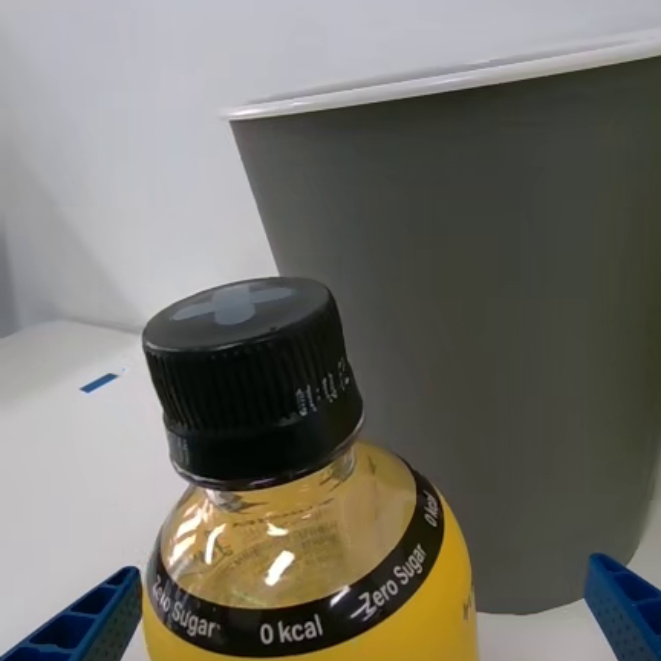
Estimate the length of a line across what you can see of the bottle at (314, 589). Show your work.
Real span ≈ 5.7 cm
Edge pixels: (145, 603), (470, 578)
Span in pixels = sqrt((470 - 145)^2 + (603 - 578)^2) = 326 px
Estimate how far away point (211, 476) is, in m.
0.090
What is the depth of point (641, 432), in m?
0.251
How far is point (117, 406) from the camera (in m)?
0.546
